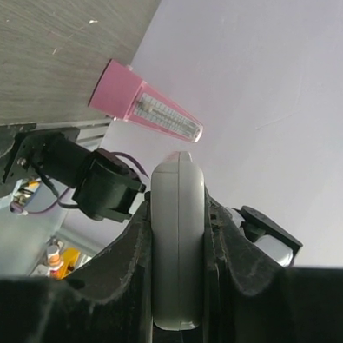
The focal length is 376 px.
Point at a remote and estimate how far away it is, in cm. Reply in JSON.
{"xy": [177, 243], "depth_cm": 11.1}
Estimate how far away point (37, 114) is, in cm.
48.4
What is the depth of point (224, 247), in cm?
9.7
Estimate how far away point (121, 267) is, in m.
0.08
